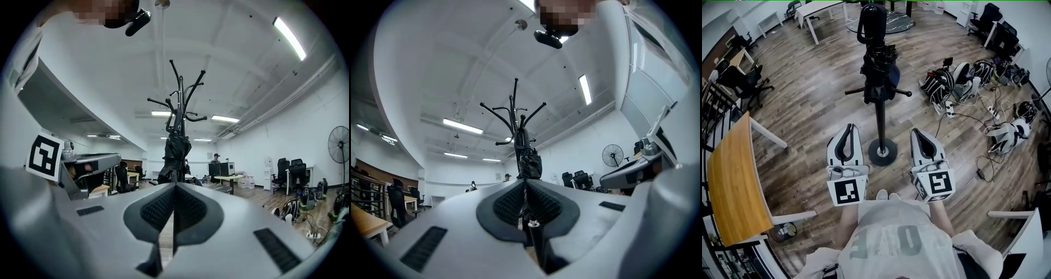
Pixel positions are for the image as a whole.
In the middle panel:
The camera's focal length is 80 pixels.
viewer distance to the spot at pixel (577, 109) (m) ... 2.41
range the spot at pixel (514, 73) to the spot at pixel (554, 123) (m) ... 2.11
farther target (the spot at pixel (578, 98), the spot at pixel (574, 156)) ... spot at pixel (574, 156)
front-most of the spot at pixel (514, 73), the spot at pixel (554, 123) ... spot at pixel (514, 73)
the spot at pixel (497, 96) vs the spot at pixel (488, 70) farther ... spot at pixel (497, 96)
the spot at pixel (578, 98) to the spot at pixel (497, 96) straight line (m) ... 2.25
